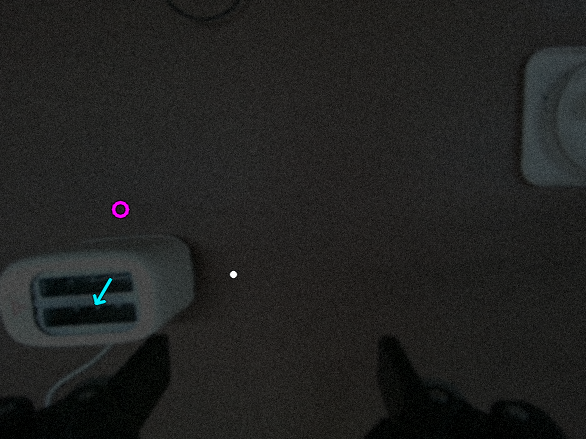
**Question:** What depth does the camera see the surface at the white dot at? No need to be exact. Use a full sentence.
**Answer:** Measured from the camera, the surface at the white dot is 0.62 meters away.

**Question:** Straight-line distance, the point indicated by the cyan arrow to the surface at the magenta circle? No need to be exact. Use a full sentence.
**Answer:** The estimated distance from the surface at the magenta circle to the point indicated by the cyan arrow is 0.19 meters.

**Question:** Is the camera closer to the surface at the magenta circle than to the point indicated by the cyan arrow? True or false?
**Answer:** False.

